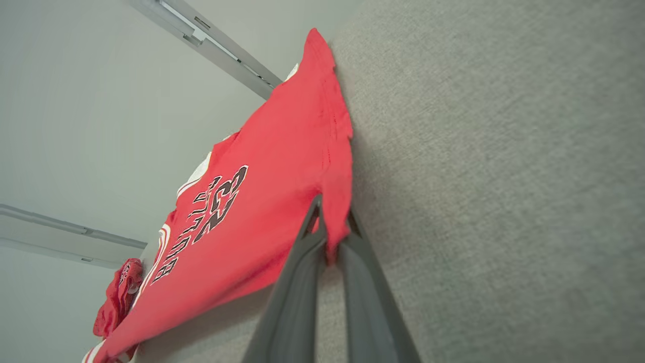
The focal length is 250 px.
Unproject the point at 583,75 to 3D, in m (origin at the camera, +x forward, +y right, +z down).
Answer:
(0.101, 0.112, -0.045)

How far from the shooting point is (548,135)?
0.331 ft

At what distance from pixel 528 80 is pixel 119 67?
809 millimetres

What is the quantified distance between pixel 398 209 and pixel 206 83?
2.258 feet

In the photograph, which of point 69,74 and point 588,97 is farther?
point 69,74

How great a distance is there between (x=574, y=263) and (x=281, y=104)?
0.820 feet

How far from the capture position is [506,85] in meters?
0.122

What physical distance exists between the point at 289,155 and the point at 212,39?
0.561 metres

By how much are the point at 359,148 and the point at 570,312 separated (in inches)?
5.07

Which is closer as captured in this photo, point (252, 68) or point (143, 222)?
point (252, 68)

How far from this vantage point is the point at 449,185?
0.395 feet

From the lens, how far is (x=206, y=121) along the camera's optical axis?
29.19 inches

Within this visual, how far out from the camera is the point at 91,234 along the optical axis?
1.049 meters

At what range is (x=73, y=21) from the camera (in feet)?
1.692

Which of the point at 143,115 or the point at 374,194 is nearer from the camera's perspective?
the point at 374,194

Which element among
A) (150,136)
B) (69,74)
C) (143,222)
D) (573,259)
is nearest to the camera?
(573,259)

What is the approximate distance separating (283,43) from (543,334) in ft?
2.251

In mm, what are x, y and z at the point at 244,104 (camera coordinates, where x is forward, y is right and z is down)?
(717, -222, -220)

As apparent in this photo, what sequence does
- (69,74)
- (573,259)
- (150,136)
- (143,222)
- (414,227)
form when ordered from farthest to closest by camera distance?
(143,222) → (150,136) → (69,74) → (414,227) → (573,259)

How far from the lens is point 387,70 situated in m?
0.190

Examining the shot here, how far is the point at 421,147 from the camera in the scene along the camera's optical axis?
140 mm

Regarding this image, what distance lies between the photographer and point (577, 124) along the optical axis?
0.095m

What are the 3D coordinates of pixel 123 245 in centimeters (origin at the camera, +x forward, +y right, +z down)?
(111.3, -90.5, 29.3)
